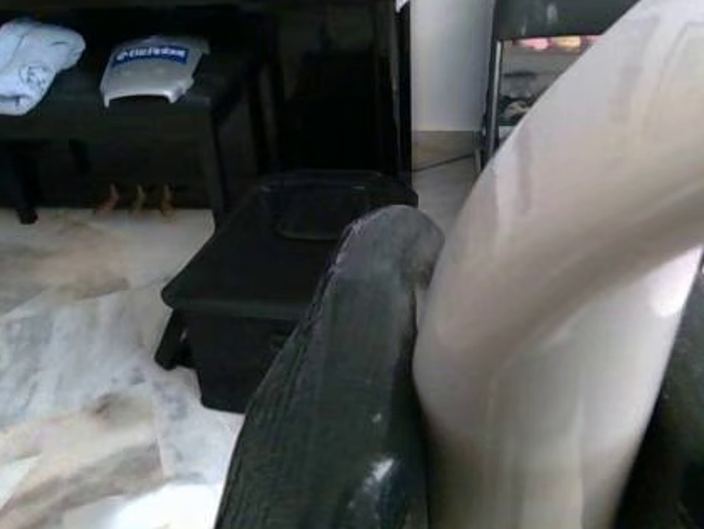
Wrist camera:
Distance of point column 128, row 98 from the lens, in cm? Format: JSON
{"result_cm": 118.7}

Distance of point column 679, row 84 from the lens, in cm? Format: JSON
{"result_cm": 5.9}

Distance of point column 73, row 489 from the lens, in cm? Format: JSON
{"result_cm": 105.7}

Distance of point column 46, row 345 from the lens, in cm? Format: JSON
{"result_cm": 133.2}

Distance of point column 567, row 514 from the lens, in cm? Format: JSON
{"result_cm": 6.6}

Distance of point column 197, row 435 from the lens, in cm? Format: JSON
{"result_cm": 112.3}

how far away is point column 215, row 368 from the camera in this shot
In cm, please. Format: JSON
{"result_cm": 111.3}

